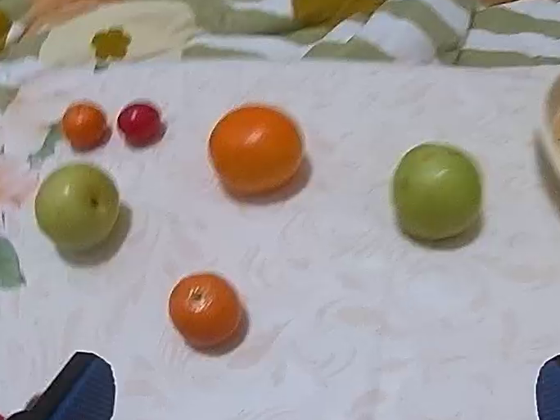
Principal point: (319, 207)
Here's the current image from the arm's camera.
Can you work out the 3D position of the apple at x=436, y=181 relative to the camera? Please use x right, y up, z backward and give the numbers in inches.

[2.4, 0.8, -10.2]

